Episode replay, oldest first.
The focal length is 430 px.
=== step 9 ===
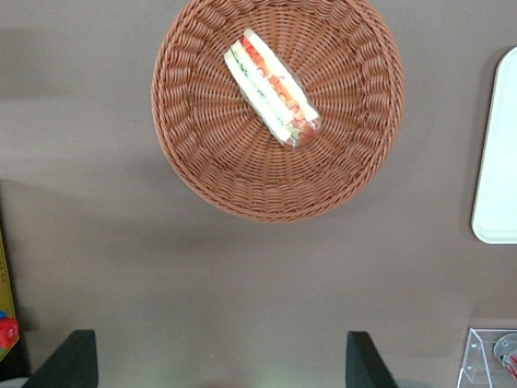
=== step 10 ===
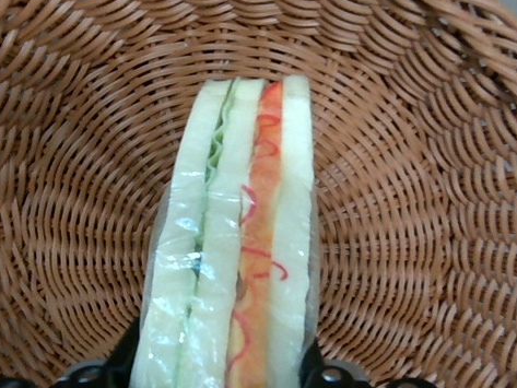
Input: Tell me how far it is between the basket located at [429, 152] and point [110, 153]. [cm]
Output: Roughly 15.3 centimeters
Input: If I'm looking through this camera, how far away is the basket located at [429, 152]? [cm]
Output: Roughly 20.1 centimeters
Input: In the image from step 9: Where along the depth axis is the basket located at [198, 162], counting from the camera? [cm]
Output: Roughly 54.0 centimeters
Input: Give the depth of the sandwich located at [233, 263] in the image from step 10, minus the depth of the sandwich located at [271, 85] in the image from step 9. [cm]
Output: -31.8 centimeters
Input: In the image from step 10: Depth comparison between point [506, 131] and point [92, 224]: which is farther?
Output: Point [92, 224]
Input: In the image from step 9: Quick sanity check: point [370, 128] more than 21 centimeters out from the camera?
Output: Yes
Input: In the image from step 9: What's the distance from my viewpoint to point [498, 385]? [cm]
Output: Roughly 67.6 centimeters
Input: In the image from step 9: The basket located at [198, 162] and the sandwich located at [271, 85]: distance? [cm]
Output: Roughly 14.8 centimeters
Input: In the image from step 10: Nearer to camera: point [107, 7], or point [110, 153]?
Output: Point [107, 7]
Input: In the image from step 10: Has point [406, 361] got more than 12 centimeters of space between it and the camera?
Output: Yes
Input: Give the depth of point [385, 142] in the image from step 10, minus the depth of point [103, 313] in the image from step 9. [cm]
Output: -44.2 centimeters
